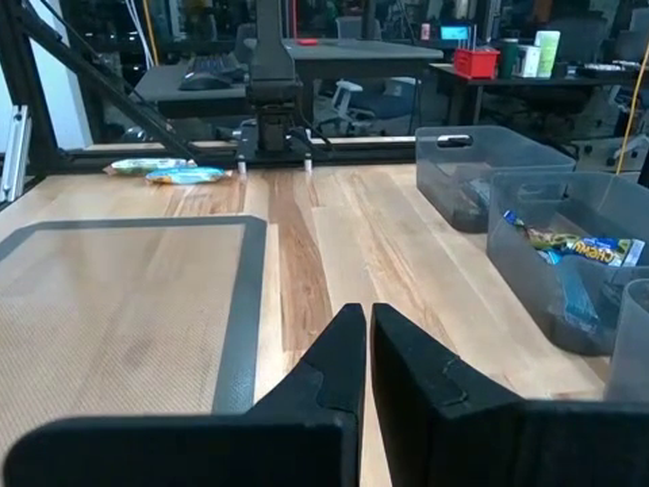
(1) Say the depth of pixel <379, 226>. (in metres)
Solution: Pixel <379, 226> sits about 0.53 m away.
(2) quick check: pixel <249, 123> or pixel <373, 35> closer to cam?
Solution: The nearer one is pixel <249, 123>.
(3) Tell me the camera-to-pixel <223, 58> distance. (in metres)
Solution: 1.32 m or so.
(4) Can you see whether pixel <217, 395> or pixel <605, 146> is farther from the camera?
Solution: Pixel <605, 146> lies farther out.
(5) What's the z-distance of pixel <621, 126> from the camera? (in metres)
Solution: I'd say 3.45 m.
